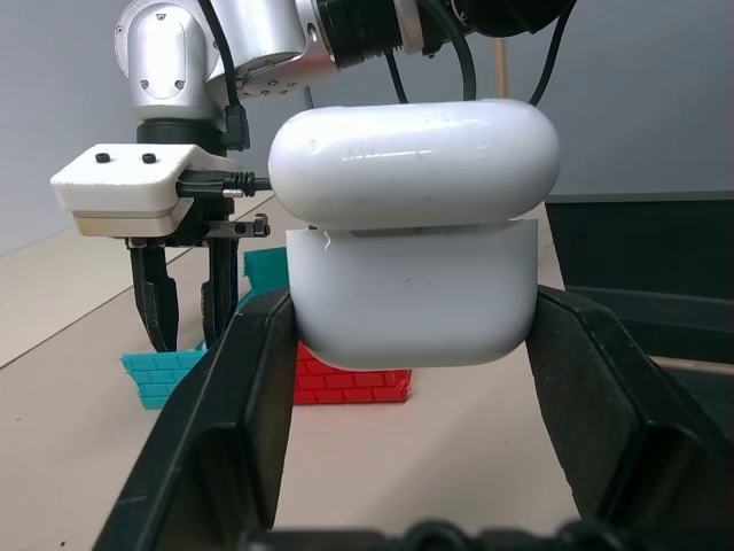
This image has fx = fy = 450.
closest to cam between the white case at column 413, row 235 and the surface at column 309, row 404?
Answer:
the white case at column 413, row 235
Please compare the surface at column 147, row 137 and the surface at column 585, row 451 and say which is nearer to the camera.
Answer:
the surface at column 585, row 451
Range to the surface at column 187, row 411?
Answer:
61 mm
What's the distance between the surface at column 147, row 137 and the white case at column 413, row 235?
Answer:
212 mm
